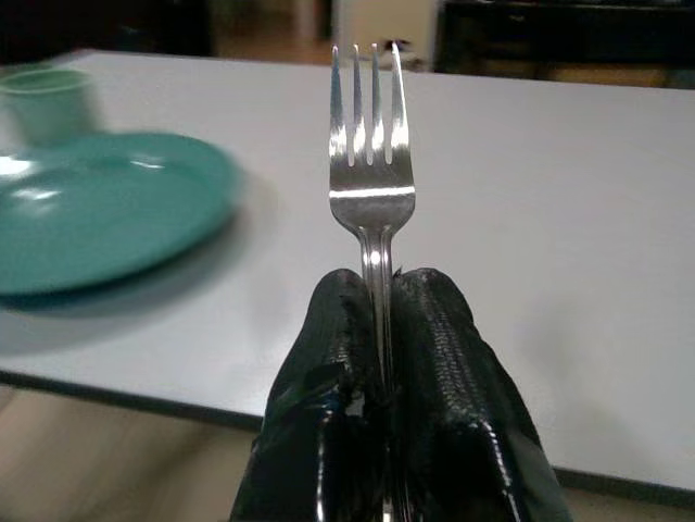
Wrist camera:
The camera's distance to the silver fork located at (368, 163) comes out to 123 millimeters.
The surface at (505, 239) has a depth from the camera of 311 millimeters.
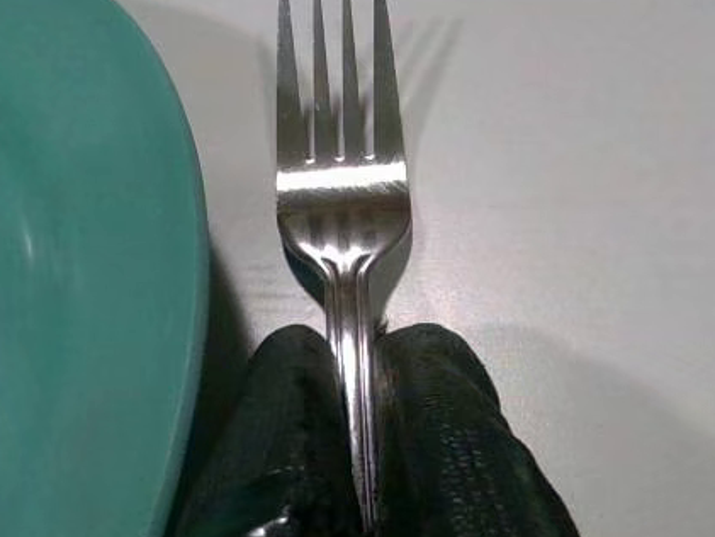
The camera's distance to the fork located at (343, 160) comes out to 111 millimeters.
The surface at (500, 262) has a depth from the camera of 116 millimeters.
